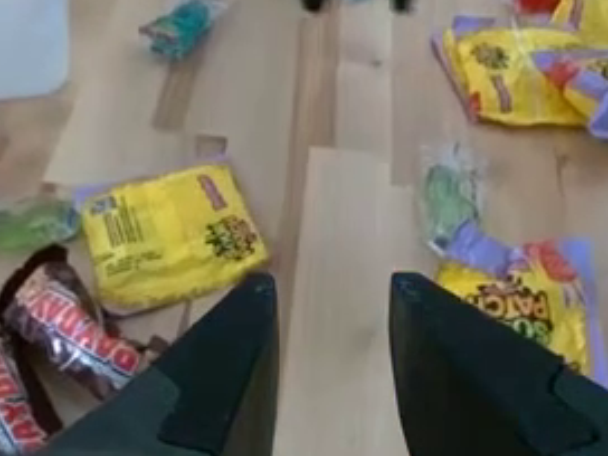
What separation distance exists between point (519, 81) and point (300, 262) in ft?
0.564

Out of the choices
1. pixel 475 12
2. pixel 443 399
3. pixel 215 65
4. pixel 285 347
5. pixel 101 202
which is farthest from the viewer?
pixel 475 12

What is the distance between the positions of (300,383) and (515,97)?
0.209m

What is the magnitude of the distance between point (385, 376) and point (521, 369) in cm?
23.7

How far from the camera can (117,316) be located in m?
0.314

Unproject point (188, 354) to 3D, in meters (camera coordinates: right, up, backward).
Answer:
(-0.012, -0.013, -0.078)

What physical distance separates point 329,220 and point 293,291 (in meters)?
0.045

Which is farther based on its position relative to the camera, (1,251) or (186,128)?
(186,128)

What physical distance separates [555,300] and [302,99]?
0.575 ft

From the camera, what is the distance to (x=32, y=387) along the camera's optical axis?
276 millimetres

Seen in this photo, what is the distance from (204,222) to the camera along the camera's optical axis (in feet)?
1.111

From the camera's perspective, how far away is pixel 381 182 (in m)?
0.372

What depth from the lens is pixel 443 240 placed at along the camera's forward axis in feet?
1.156

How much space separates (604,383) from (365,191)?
5.43 inches

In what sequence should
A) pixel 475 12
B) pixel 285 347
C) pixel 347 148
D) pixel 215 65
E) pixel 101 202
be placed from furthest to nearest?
pixel 475 12 → pixel 215 65 → pixel 347 148 → pixel 101 202 → pixel 285 347

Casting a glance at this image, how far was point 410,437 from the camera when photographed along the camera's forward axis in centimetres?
9.8

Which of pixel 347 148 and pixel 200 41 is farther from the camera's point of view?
pixel 200 41

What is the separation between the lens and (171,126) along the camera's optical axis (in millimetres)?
387

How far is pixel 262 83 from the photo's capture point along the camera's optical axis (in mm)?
412

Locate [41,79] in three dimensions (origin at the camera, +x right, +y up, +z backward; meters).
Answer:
(-0.146, 0.082, -0.389)

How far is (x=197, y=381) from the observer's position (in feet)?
0.235

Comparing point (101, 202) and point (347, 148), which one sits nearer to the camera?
point (101, 202)

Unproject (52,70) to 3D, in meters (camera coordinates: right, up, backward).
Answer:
(-0.140, 0.087, -0.390)
